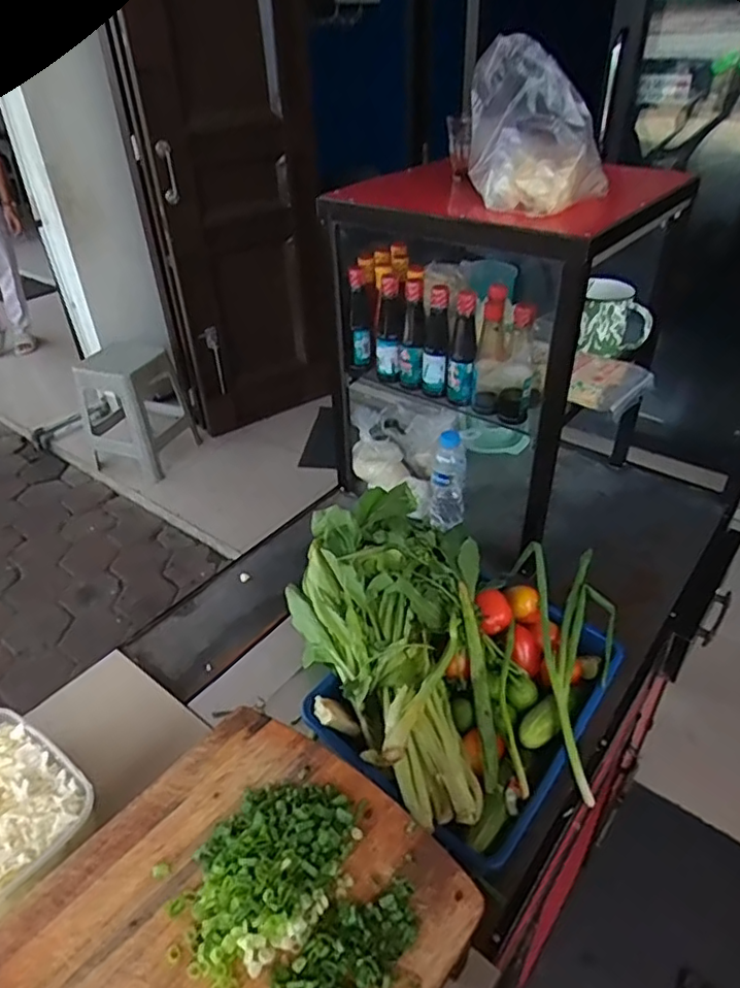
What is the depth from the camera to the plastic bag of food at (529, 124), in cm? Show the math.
Opposite edges: (530, 36), (530, 216)
Physical size across the view ≈ 21.4 cm
Size in the image = 216 - 36 = 180 px
Focal length ≈ 630 px
Depth = focal length × physical size / size in the image = 630 × 21.4 / 180 = 74.9 cm
